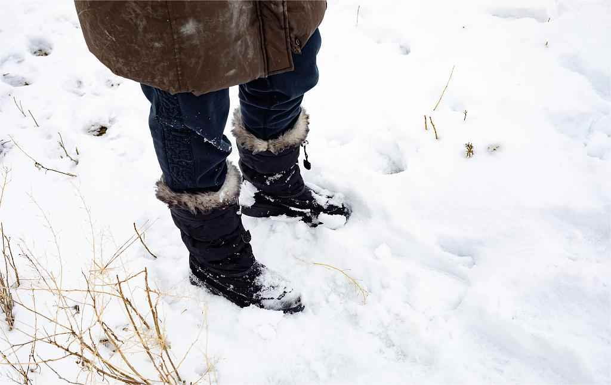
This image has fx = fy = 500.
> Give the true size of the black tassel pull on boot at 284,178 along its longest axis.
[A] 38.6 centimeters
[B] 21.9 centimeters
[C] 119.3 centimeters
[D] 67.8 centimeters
[A] 38.6 centimeters
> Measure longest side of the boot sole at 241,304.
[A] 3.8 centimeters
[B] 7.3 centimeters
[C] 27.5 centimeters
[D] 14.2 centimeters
[C] 27.5 centimeters
